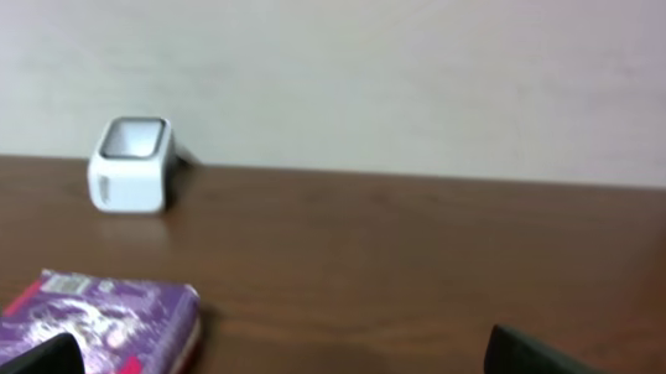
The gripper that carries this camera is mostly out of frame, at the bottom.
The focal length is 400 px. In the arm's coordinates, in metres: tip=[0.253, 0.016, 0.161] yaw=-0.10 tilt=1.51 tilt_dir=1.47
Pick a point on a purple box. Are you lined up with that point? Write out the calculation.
Purple box: pixel (129, 320)
Going straight down, the gripper lands: below the picture
Offset right in the picture ≈ -0.094 m
Offset up in the picture ≈ 0.128 m
Picture right, in the arm's axes = (cos(yaw), sin(yaw)) = (cos(-0.10), sin(-0.10)) = (0.995, -0.100)
Picture up, in the arm's axes = (-sin(yaw), cos(yaw)) = (0.100, 0.995)
Move = offset right * picture right + offset up * picture up = -0.094 * (0.995, -0.100) + 0.128 * (0.100, 0.995) = (-0.081, 0.137) m
New position = tip + move = (0.253, 0.016) + (-0.081, 0.137) = (0.172, 0.153) m
Distance to move = sqrt((-0.081)^2 + 0.137^2) = 0.159 m
Lined up (within 0.02 m)? 0.159 >= 0.02, so no
